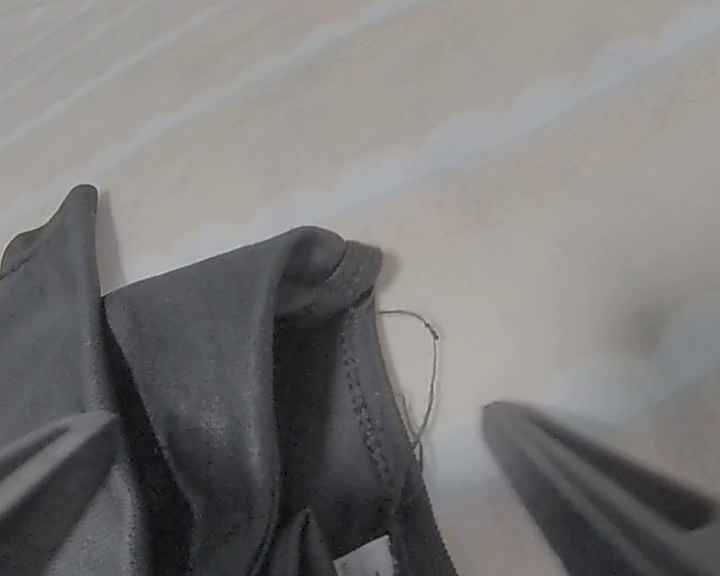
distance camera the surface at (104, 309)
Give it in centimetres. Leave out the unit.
13.2
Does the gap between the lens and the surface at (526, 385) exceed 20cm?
Nope
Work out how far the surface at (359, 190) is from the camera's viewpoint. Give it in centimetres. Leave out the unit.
13.4
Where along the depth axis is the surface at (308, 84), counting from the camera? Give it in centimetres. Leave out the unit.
15.9
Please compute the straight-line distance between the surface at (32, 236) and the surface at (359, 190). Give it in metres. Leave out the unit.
0.144
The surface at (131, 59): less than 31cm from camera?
Yep
